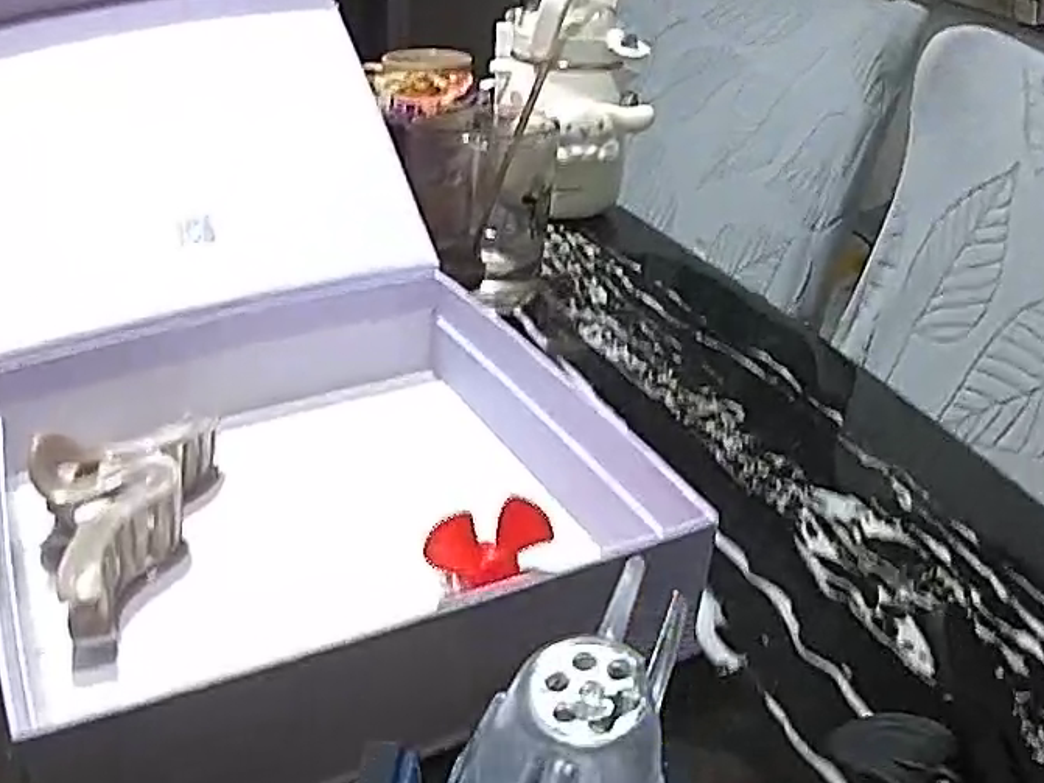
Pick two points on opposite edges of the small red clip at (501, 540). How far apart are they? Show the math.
Real span ≈ 4.5 cm
Edge pixels: (430, 563), (552, 525)
Span in pixels = sqrt((552 - 430)^2 + (563 - 525)^2) = 128 px
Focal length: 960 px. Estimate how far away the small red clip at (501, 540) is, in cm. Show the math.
Distance from the camera = focal length * real span / span in pixels = 960 * 4.5 / 128 = 33.8 cm
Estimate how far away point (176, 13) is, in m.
0.452
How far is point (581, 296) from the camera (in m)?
0.572
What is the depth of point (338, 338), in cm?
44.3
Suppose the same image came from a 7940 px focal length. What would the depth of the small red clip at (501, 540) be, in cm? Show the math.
Distance from the camera = focal length * real span / span in pixels = 7940 * 4.5 / 128 = 279.1 cm
